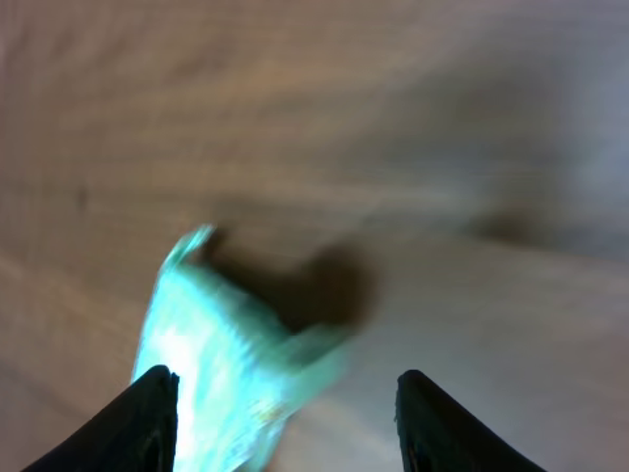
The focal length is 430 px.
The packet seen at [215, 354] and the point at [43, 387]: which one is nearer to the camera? the packet seen at [215, 354]
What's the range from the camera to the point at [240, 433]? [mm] 151 mm
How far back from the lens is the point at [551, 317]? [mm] 126 mm
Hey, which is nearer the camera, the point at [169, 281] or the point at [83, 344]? the point at [169, 281]
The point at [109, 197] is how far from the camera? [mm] 189 mm
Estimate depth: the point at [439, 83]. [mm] 127 mm
